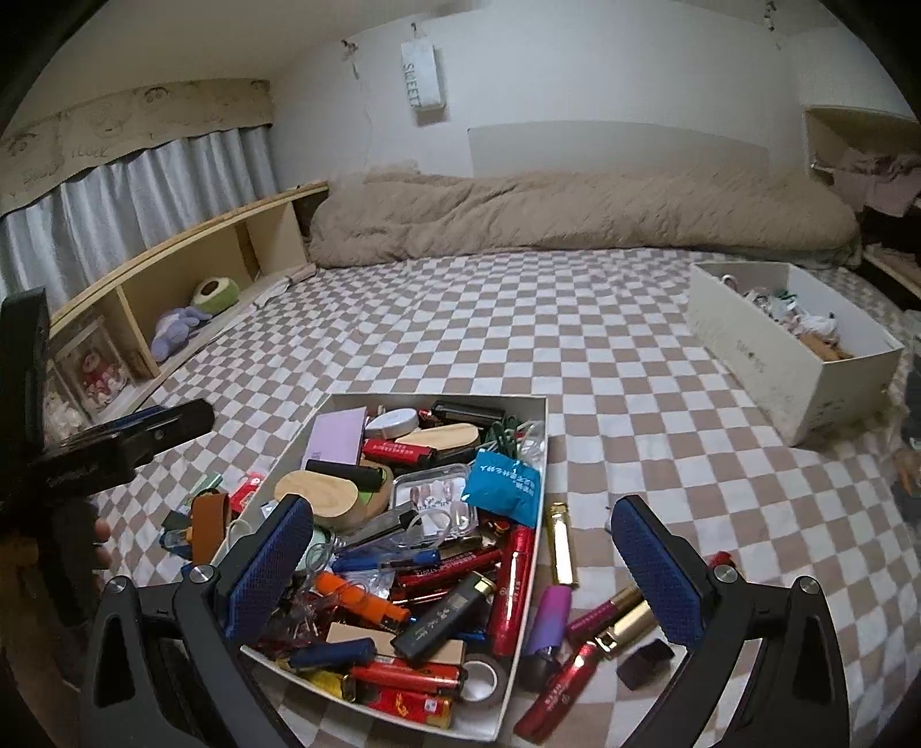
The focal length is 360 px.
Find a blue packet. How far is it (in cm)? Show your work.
Position in the image: (503, 487)
Opposite edges: (469, 473), (539, 499)
Apparent size = sqrt((539 - 469)^2 + (499 - 473)^2) = 75 px
Real size: about 6.2 cm
Depth = focal length * real size / apparent size = 360 * 6.2 / 75 = 29.8 cm
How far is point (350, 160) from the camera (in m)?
1.148
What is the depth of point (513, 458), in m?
0.325
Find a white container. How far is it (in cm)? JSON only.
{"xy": [737, 334], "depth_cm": 36.6}
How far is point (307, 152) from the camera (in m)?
1.143
